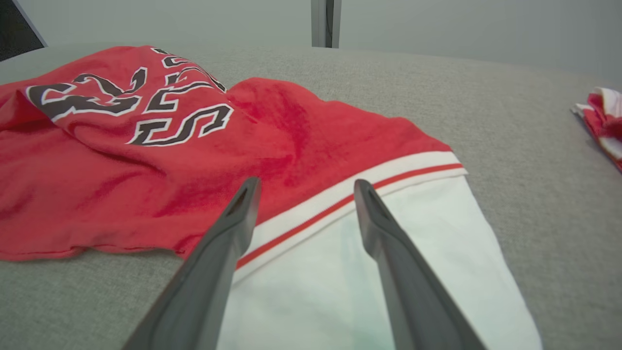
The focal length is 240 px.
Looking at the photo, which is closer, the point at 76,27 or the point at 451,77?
the point at 451,77

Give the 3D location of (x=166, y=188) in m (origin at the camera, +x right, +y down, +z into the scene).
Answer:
(-0.082, 0.009, 0.134)

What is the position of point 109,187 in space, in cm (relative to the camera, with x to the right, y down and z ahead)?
(-12.1, 0.9, 14.0)

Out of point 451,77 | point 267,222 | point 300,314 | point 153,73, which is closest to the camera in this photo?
point 300,314

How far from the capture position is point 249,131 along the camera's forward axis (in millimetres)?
153

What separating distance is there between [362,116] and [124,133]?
0.154 m

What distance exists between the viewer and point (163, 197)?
0.437ft

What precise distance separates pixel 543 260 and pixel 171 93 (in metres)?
0.238

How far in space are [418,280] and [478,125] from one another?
0.173 m

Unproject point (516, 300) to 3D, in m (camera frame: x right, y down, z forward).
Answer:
(0.092, 0.057, 0.102)

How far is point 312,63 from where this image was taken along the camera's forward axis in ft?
0.912

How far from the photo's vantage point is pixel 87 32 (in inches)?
28.97

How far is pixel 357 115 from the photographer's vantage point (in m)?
0.156

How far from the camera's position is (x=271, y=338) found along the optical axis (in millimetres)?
97

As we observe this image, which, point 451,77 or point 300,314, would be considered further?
point 451,77

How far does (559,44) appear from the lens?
48.1 cm

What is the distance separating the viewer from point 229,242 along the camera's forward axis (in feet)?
0.247

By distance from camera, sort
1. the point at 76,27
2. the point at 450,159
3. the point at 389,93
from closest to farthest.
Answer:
the point at 450,159, the point at 389,93, the point at 76,27

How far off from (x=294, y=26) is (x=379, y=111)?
0.515m

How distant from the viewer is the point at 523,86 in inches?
9.31

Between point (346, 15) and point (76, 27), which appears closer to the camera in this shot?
point (346, 15)

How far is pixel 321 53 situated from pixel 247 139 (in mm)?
217

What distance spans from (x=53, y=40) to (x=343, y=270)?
1262 mm
